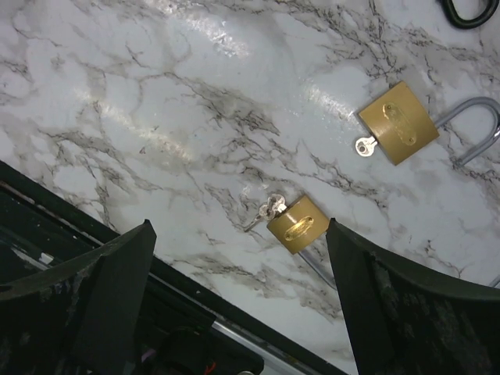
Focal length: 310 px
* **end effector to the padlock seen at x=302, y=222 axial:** 4in
